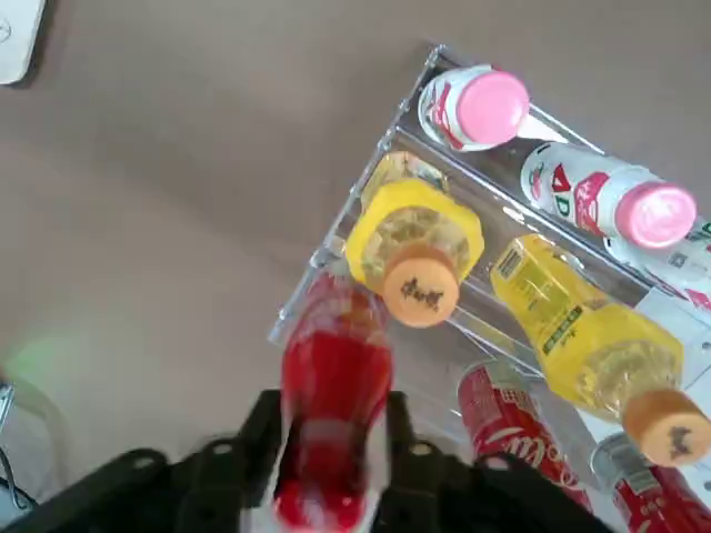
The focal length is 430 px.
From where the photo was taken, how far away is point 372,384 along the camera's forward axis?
0.496 feet

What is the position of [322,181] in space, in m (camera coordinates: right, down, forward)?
(-0.037, -0.097, 0.460)

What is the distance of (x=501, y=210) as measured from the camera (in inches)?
17.65

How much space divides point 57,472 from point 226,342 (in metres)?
0.37

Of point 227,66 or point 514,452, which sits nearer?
point 514,452

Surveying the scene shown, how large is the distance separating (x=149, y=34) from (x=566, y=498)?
506 mm

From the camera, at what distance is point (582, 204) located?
1.005 feet

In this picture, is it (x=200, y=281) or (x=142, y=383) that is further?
(x=142, y=383)

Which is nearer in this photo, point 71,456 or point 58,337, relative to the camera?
point 58,337

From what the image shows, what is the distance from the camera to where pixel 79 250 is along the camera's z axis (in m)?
0.51

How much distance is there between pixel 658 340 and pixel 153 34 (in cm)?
49.1

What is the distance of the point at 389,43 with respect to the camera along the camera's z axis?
409mm

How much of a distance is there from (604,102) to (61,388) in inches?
29.17

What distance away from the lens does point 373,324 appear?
0.588 feet

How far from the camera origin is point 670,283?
354 millimetres

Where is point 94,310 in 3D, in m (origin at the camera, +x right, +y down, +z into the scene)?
(-0.331, 0.048, 0.539)

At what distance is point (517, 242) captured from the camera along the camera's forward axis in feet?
1.17

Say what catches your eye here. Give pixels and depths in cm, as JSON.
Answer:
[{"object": "Coca-Cola bottle", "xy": [334, 383], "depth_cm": 14.4}]
